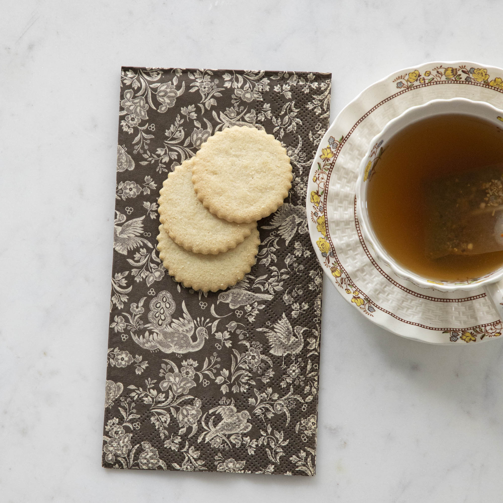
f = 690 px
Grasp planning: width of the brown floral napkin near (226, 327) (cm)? about 11.1 cm
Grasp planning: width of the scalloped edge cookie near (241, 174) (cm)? about 5.2 cm
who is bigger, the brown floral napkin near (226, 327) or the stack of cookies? the brown floral napkin
